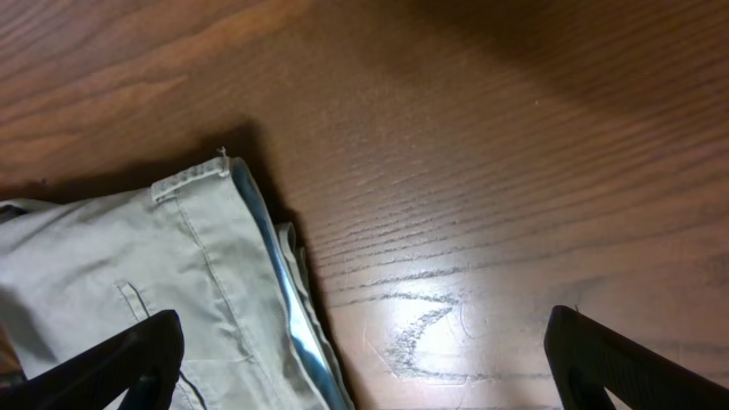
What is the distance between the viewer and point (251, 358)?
0.749ft

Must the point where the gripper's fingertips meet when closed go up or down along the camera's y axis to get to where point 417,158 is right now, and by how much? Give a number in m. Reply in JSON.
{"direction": "up", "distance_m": 0.059}

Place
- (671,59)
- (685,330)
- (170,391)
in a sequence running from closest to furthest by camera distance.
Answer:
(170,391) → (671,59) → (685,330)

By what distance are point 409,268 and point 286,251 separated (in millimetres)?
72

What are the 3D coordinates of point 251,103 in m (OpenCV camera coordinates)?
(-0.066, -0.060, 0.221)

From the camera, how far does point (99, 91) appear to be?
25.1cm

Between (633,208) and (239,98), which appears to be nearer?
(633,208)

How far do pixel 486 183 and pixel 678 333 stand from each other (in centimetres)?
12.0

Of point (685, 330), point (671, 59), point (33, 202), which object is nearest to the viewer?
point (671, 59)

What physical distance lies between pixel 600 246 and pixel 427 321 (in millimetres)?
101

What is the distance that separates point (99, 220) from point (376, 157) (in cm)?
17.7

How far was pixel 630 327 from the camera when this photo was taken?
0.189 m

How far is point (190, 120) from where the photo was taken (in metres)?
0.236

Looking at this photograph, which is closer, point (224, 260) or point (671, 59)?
point (671, 59)

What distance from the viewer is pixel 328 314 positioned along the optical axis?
239 mm

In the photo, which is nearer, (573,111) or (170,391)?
(170,391)

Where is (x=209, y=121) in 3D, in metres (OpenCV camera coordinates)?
(-0.096, -0.052, 0.232)

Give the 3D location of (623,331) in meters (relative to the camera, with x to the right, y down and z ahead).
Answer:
(0.136, 0.067, 0.190)

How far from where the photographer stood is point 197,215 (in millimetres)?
207

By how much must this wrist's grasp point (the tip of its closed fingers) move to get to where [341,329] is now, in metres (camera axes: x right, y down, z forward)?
(-0.013, 0.047, 0.144)

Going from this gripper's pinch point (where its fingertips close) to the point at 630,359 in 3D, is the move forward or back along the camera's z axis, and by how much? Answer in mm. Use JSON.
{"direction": "back", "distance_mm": 28}

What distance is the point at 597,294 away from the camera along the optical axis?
0.190 metres

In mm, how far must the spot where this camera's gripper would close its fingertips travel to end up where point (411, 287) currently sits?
128

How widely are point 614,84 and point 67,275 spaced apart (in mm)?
347

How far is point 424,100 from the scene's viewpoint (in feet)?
0.634

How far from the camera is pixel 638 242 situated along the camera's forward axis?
0.179 meters

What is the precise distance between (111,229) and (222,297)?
8.3 cm
